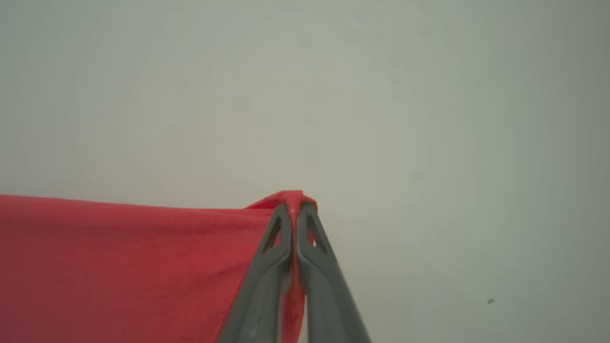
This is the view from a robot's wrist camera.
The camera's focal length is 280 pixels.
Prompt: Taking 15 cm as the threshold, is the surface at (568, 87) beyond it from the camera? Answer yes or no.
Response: yes

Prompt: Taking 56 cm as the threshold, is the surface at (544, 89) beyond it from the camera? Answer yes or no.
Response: no

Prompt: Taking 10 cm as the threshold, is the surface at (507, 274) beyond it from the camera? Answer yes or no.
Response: yes

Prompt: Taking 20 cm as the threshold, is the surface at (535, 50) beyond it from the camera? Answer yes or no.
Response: yes

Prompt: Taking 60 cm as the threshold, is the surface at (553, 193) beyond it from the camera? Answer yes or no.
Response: no

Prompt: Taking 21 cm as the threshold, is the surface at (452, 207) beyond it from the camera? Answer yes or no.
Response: yes

